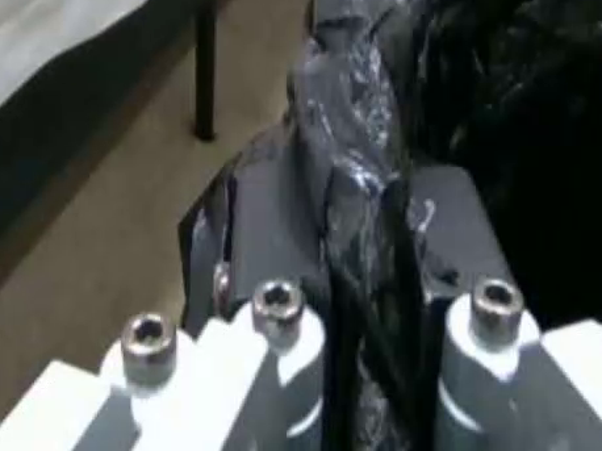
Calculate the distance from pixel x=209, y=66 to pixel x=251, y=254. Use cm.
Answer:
Estimated: 75.0cm.
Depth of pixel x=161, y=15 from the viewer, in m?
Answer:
Around 0.610m.
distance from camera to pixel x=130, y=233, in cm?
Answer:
About 75.9cm.
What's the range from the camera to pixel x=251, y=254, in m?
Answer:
The camera is 0.103m from pixel x=251, y=254.
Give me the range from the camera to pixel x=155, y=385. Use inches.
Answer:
3.5in or so.
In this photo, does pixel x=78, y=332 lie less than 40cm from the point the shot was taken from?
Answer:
No.
